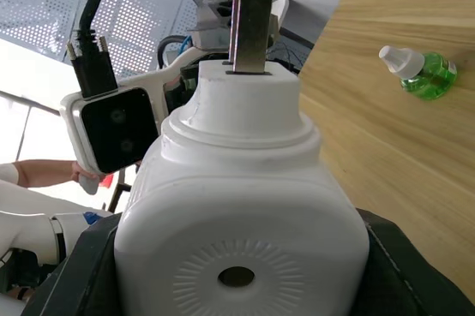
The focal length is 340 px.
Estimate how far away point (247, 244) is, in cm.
7.1
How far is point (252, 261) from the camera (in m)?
0.073
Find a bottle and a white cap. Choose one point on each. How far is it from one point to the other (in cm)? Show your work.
Bottle: pixel (426, 74), depth ≈ 34.0 cm
White cap: pixel (405, 62), depth ≈ 33.8 cm
Gap in the image plane ≈ 2.6 cm
Depth gap = 34.0 - 33.8 = 0.2 cm
Total distance = √(gap in the image plane² + depth gap²) = √(2.6² + 0.2²) = 2.6 cm
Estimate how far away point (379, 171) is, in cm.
39.0
